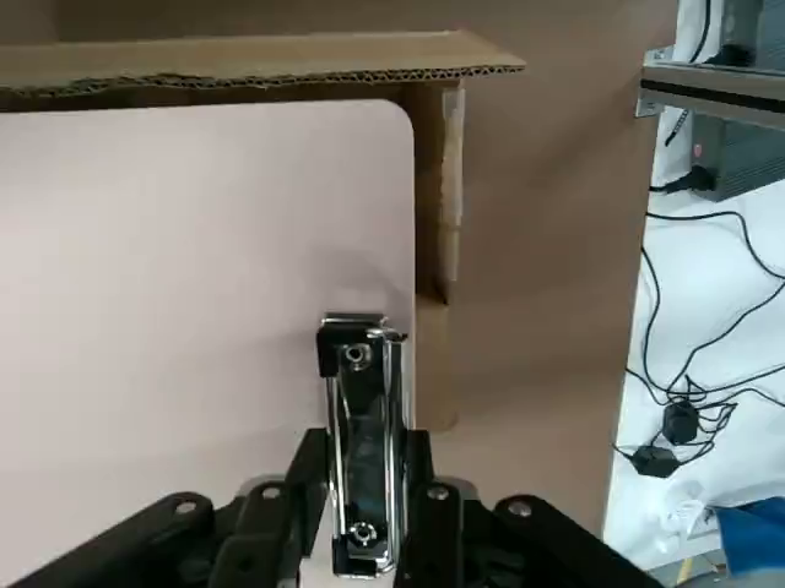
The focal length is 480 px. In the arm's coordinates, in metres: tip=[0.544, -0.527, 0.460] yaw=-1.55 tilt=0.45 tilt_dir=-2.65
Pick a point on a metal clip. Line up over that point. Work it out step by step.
Metal clip: at (358, 358)
Going straight down, the gripper lands at: (369, 454)
Offset right in the picture ≈ 0.000 m
Offset up in the picture ≈ 0.029 m
Picture right, in the arm's axes = (cos(yaw), sin(yaw)) = (cos(-1.55), sin(-1.55)) = (0.021, -1.000)
Picture up, in the arm's axes = (-sin(yaw), cos(yaw)) = (1.000, 0.021)
Move = offset right · picture right + offset up · picture up = 0.000 · (0.021, -1.000) + 0.029 · (1.000, 0.021) = (0.029, 0.001) m
New position = tip + move = (0.544, -0.527) + (0.029, 0.001) = (0.573, -0.526) m
Length of the move = √(0.029² + 0.001²) = 0.029 m
Lined up before moving (within 0.02 m)? 0.029 ≥ 0.02, so no
